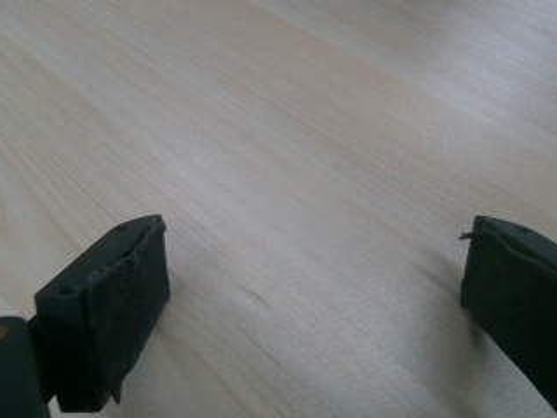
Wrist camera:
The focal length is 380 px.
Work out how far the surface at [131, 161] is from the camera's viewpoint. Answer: roughly 0.131 metres
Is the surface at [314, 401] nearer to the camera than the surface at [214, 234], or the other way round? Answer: the surface at [314, 401]
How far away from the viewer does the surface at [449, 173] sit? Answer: roughly 0.129 metres
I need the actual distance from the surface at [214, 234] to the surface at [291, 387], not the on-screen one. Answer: roughly 0.049 metres
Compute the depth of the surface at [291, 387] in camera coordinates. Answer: roughly 0.098 metres
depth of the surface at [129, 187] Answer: roughly 0.126 metres
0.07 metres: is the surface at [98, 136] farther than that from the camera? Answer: yes
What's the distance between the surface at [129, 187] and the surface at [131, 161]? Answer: roughly 0.011 metres
